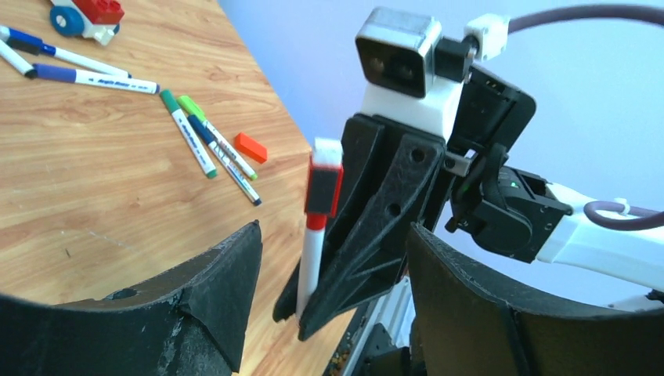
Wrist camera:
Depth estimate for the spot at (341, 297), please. Around 7.2 inches.
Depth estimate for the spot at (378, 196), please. Around 7.3 inches.
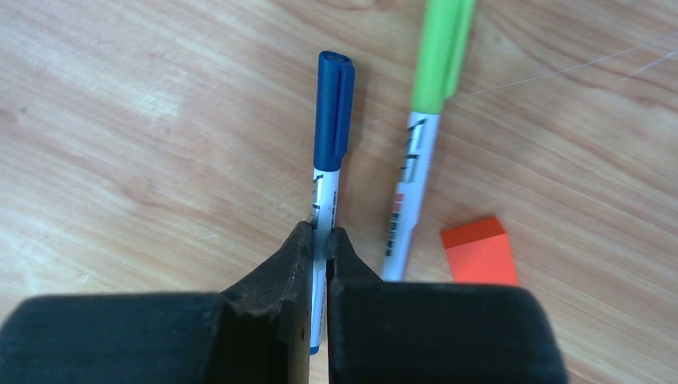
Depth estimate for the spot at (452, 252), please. Around 5.4 inches.
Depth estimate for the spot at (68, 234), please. Around 6.5 inches.
